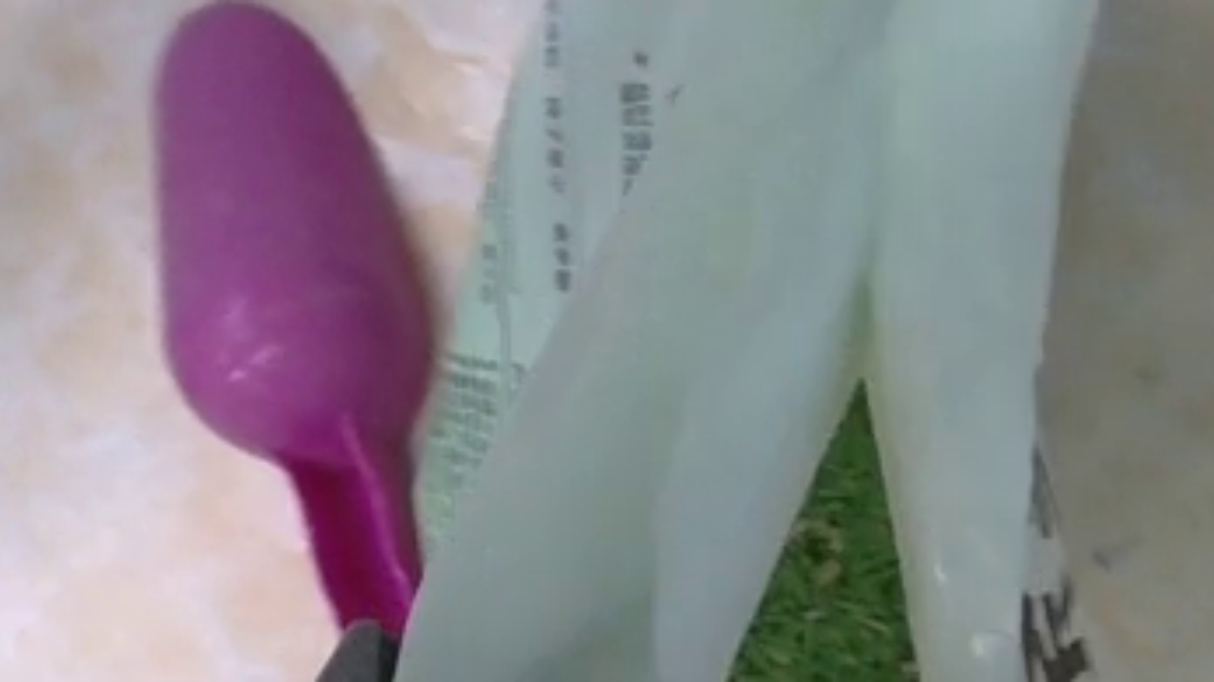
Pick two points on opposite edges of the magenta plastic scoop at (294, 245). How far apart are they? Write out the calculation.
Physical size ≈ 12.6 cm
Edges: (284, 19), (308, 536)
Apparent size = √((308 - 284)² + (536 - 19)²) = 518 px
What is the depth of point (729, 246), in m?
0.108
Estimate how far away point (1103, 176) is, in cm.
31.1
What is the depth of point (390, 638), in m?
0.140
